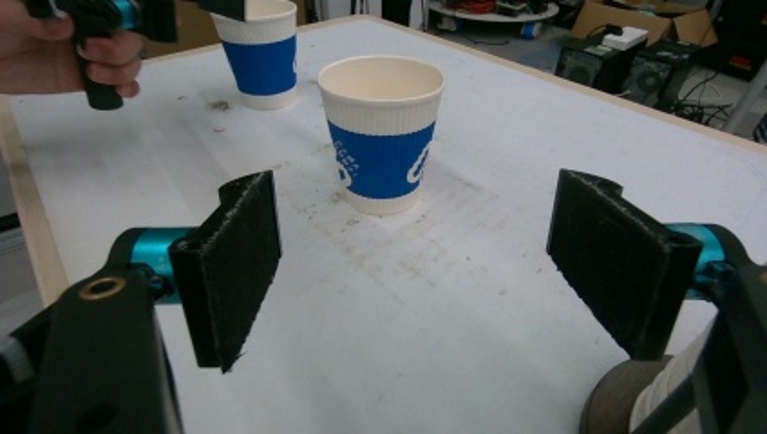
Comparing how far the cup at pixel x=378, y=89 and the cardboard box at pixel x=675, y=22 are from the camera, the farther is the cardboard box.
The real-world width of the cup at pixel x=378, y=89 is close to 0.06 metres.
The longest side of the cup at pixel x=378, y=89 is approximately 0.11 metres.
